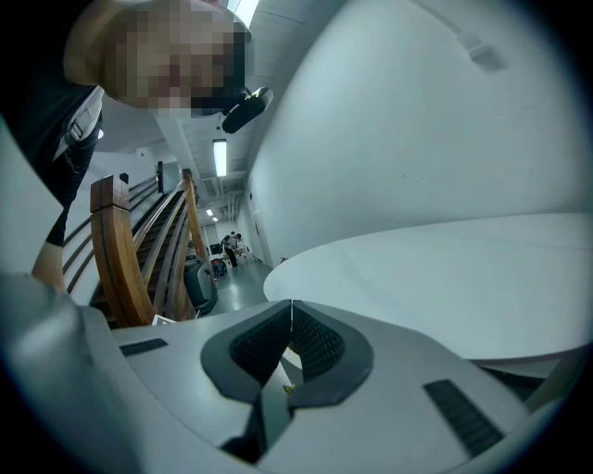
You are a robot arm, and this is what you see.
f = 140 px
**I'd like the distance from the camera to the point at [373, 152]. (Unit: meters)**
about 0.6m

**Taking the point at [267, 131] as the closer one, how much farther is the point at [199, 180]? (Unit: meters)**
about 1.1m

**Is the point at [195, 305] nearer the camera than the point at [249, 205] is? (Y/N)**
Y

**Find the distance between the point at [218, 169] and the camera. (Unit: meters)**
about 2.3m

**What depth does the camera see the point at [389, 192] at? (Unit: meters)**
about 0.6m

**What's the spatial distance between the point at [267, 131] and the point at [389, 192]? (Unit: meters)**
about 1.7m

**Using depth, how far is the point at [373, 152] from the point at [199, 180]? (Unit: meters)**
about 3.4m

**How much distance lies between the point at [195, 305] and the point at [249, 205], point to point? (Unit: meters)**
about 2.6m

